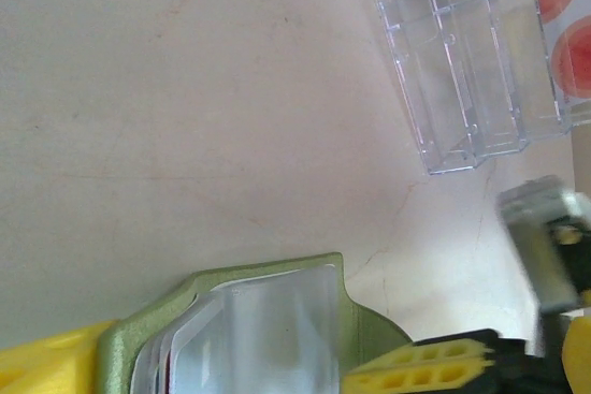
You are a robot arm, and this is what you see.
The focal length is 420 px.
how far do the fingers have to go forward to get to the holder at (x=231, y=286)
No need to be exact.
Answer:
around 6cm
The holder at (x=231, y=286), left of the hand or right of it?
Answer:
left
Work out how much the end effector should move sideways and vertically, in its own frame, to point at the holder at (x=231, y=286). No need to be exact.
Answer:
left: 5cm, then down: 4cm
